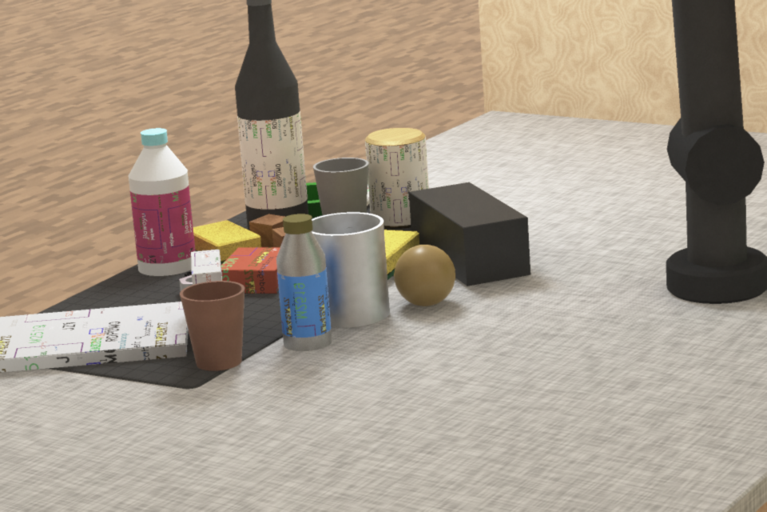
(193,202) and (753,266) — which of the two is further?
(193,202)

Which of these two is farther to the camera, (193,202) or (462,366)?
(193,202)

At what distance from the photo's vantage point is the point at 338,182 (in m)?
2.565

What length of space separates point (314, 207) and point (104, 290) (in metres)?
0.328

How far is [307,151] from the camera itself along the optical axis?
218.18 inches

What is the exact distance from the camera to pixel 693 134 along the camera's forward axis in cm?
225.7

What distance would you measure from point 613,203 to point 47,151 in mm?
3282

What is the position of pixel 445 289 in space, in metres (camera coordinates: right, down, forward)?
(0.067, 0.036, 2.320)

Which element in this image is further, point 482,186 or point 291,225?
point 482,186

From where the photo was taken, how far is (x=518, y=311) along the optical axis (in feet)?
7.569

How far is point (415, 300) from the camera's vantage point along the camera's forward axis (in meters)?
2.324

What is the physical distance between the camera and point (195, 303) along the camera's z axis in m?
2.159

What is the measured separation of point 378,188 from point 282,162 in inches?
4.82

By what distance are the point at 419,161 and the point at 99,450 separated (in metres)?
0.741

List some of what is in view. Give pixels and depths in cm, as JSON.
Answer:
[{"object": "ball", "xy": [424, 275], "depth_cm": 230.7}]

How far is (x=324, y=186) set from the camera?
2.575m

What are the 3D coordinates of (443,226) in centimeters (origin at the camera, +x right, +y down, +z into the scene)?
(6.7, -3.3, 243.6)

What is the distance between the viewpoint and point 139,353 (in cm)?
223.0
